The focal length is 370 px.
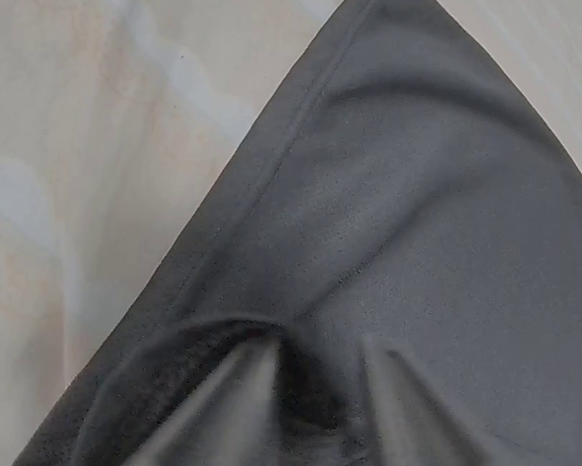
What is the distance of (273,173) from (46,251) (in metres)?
0.08

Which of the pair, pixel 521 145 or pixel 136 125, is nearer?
pixel 136 125

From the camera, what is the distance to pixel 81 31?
105 mm

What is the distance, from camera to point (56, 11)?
0.330 ft

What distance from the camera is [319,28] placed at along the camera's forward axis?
0.15 meters

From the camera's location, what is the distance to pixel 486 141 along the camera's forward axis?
19.1 centimetres

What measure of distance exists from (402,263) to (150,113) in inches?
4.45

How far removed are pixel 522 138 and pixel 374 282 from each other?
159 millimetres

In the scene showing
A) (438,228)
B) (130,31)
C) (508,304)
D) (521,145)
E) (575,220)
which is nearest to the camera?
(130,31)

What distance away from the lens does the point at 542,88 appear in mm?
258

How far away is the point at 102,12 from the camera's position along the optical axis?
10.8 centimetres

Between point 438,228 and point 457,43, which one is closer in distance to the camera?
point 438,228

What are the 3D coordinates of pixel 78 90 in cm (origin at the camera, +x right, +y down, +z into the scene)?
(-6.9, -4.3, 10.4)

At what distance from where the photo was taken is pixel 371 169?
15.0cm

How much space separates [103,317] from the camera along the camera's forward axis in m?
0.10

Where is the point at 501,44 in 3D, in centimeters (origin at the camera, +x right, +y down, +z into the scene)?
(16.2, -13.9, 23.3)

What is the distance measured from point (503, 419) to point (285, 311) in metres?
0.15

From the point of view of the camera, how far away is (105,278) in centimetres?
10.6

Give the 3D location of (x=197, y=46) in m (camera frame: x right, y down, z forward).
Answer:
(-0.036, -0.068, 0.125)

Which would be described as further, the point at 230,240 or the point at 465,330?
the point at 465,330

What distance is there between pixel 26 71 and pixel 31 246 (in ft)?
0.18

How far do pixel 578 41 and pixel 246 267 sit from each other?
0.51 m

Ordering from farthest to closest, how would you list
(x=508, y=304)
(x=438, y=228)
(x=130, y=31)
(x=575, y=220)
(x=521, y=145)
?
(x=575, y=220)
(x=521, y=145)
(x=508, y=304)
(x=438, y=228)
(x=130, y=31)
